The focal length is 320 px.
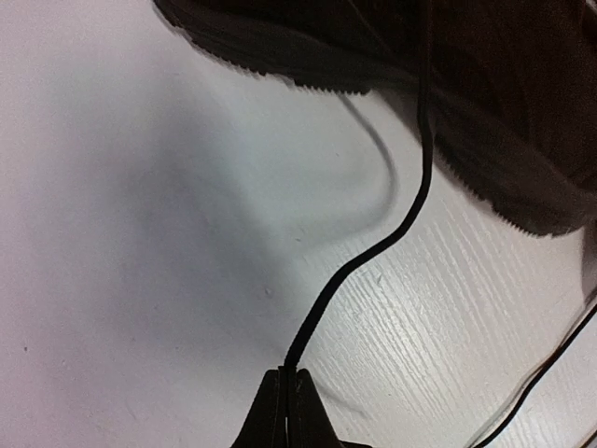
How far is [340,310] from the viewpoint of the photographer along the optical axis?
0.490 ft

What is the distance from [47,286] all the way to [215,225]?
0.117m

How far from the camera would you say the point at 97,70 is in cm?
15.4

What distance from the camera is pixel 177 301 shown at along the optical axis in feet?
0.491

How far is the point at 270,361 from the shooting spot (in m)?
0.149

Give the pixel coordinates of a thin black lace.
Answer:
(374, 250)

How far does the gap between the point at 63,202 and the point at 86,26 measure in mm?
119

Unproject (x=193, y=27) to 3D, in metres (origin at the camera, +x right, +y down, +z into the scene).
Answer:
(-0.055, -0.109, 0.154)

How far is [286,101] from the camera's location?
6.02 inches

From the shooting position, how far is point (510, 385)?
0.482ft

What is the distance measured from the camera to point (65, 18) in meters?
0.156

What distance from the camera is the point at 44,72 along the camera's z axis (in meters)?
0.155

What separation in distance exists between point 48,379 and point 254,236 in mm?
172

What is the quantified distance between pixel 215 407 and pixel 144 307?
66 millimetres

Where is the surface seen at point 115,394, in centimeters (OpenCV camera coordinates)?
(-10.3, 10.4, 14.8)

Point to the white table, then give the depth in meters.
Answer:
[140, 233], 0.151 meters
